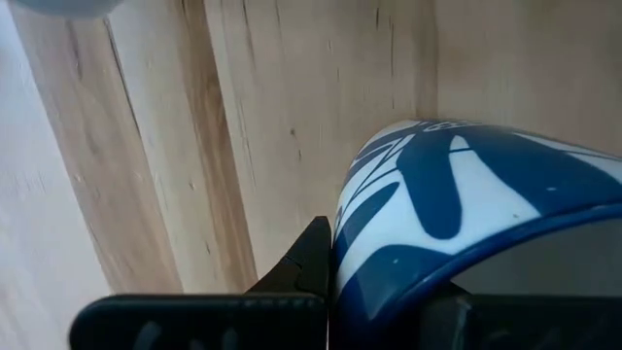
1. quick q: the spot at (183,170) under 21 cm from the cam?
Yes
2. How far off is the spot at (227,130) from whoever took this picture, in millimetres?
152
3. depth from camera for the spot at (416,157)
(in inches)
3.3
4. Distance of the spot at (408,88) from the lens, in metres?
0.143
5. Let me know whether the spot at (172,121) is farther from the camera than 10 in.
No
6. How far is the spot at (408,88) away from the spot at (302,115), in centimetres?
5.0
